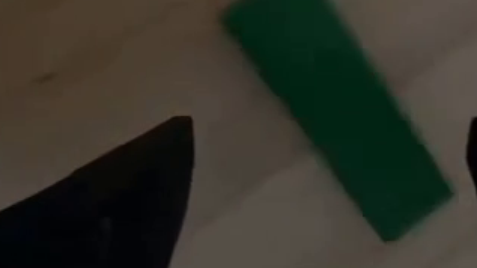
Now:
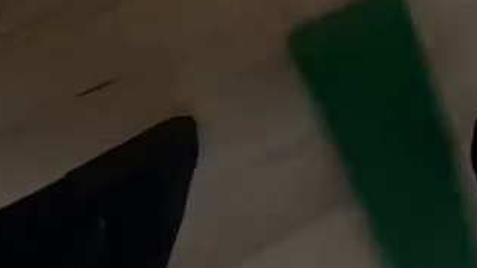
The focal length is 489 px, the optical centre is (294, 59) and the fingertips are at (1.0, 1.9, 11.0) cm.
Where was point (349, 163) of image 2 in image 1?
[292, 115]
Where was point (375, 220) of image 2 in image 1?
[335, 164]
